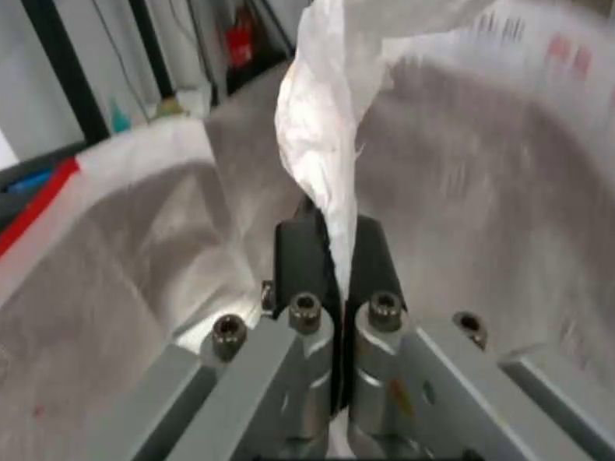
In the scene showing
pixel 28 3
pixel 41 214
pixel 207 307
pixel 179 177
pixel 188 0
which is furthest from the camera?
pixel 188 0

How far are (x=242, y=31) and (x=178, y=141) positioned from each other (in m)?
2.59

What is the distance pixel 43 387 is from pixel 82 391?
3.1cm

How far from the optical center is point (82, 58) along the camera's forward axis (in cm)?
95.9

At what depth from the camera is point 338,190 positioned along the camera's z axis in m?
0.12

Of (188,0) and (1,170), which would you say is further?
(188,0)

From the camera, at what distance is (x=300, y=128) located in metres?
0.13

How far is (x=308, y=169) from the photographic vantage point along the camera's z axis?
4.96 inches

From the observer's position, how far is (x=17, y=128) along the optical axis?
2.409ft

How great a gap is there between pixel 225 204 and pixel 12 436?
0.18 m

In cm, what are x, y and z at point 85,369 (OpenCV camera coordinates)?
(-17.1, 8.0, 28.4)

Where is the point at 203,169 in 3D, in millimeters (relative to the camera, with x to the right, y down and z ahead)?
(-79, -35, 284)

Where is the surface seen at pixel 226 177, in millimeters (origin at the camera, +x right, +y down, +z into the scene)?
(-63, -32, 294)

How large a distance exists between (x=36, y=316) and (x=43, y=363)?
0.03 meters

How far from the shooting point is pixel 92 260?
0.890ft

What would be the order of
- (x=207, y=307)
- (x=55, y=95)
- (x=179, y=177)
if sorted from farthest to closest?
(x=55, y=95) → (x=207, y=307) → (x=179, y=177)

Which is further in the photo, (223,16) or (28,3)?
(223,16)

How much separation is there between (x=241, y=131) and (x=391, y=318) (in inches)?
8.10

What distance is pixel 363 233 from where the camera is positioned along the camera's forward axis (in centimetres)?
12.6

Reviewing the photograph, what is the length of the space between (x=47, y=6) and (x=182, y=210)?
65.5 cm

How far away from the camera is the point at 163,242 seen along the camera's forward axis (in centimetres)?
31.0

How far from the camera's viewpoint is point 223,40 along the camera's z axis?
2436mm

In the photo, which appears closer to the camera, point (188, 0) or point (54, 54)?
point (54, 54)
